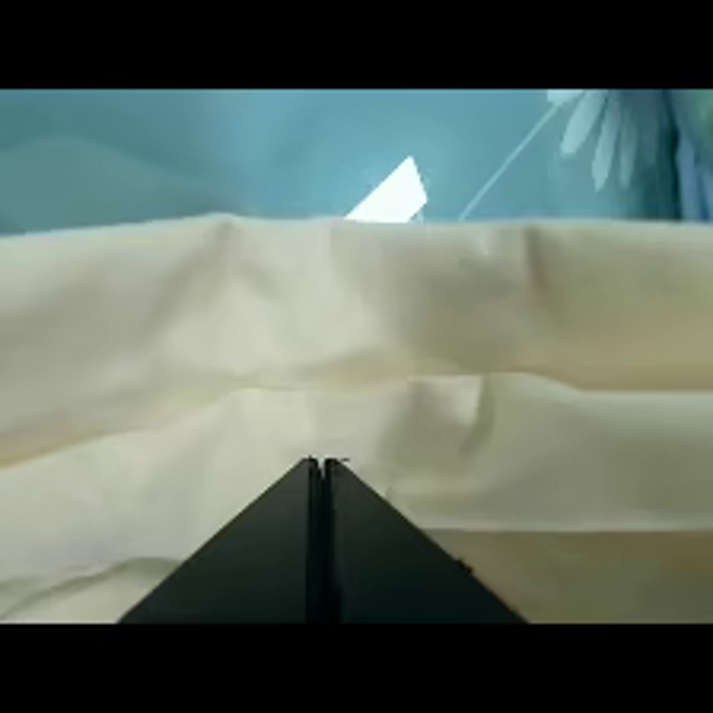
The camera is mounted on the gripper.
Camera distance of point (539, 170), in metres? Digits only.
0.287
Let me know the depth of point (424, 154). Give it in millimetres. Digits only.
244
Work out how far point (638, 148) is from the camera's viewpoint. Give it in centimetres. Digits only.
33.2
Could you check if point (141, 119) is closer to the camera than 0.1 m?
Nope
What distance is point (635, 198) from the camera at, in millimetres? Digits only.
339
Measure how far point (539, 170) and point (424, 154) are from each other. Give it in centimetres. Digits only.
6.6
